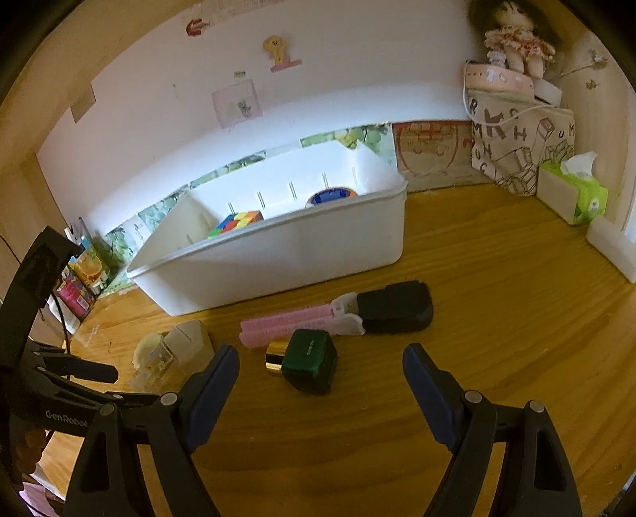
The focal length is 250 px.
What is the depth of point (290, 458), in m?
0.13
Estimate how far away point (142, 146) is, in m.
0.31
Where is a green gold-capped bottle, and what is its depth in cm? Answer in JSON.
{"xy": [306, 362], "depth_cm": 14.6}
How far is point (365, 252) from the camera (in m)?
0.22
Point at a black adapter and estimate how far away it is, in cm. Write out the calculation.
Location: (393, 306)
Endpoints: (391, 284), (399, 333)
Size in pixels = √((399 - 391)² + (333 - 284)²) = 50 px
Actual size ≈ 3.9 cm
Depth = focal length × actual size / size in pixels = 250 × 3.9 / 50 = 19.5 cm
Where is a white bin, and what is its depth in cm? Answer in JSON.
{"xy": [278, 259], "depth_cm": 21.6}
